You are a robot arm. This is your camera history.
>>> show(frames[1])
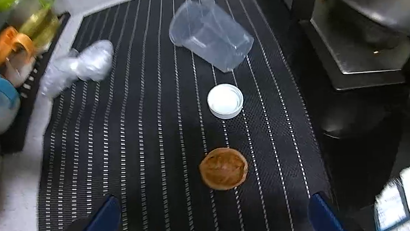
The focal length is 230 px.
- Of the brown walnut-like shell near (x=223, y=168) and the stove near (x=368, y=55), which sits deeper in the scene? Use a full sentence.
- Of the brown walnut-like shell near (x=223, y=168) and the stove near (x=368, y=55), the more distant from the viewpoint is the stove.
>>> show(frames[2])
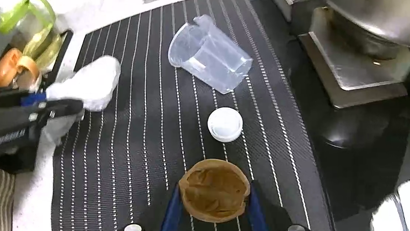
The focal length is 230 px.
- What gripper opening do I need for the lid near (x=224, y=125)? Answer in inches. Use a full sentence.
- The lid near (x=224, y=125) is approximately 1.3 in in width.
